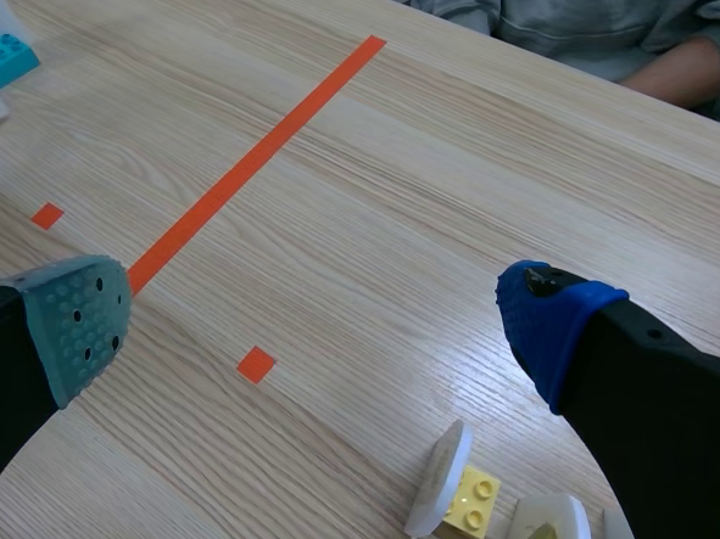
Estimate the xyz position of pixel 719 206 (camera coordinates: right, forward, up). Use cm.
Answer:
(28.4, 37.1, 5.0)

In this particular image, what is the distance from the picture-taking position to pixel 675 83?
0.586 metres

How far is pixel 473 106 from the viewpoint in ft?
1.399

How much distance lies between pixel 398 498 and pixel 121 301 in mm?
221

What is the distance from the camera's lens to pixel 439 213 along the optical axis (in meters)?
0.371

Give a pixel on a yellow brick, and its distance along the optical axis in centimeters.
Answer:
(475, 503), 25.8 centimeters

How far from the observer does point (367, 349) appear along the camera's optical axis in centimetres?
32.0

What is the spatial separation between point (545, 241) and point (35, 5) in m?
0.581

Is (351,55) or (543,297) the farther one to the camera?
(351,55)

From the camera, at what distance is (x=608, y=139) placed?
40.7 cm

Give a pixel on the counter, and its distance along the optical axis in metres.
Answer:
(448, 219), 0.369 metres

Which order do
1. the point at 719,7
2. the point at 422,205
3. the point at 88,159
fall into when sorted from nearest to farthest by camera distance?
the point at 422,205 < the point at 88,159 < the point at 719,7

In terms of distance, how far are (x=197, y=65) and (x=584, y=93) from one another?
14.44 inches

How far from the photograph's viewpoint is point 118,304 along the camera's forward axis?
112mm

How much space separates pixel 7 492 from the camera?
27.8cm

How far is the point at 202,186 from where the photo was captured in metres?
0.386

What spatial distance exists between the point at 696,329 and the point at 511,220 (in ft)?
0.476

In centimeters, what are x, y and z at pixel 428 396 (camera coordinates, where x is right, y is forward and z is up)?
(4.3, 30.5, -8.1)

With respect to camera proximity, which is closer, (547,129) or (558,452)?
(558,452)
